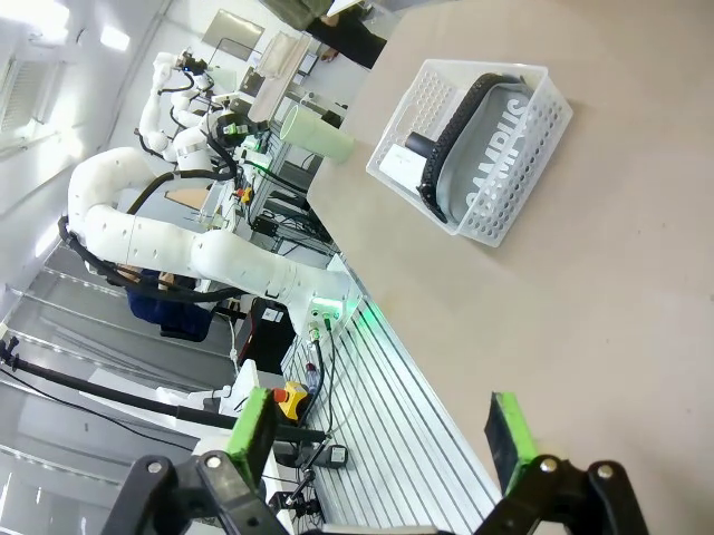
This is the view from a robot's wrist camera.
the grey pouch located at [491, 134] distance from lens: 0.43 m
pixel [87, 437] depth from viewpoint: 2.36 m
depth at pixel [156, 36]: 3.89 m
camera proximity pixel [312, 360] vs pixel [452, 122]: pixel [452, 122]
